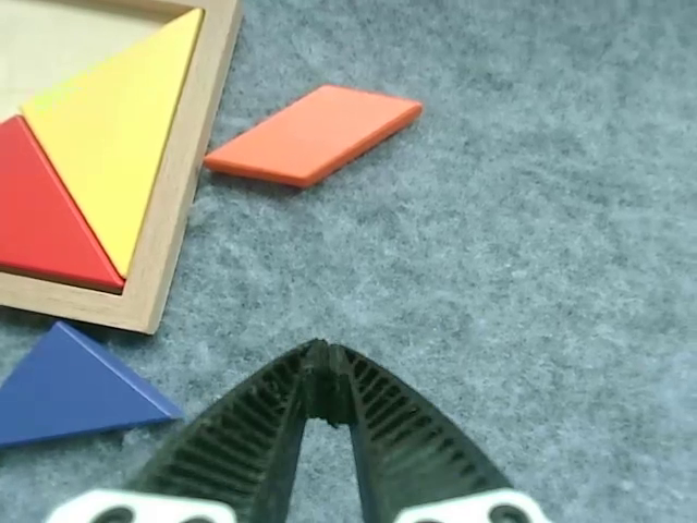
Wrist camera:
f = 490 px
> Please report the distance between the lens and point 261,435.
approximately 9.0 centimetres
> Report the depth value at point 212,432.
approximately 8.9 centimetres
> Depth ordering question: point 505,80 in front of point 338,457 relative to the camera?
no
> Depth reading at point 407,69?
approximately 17.9 centimetres
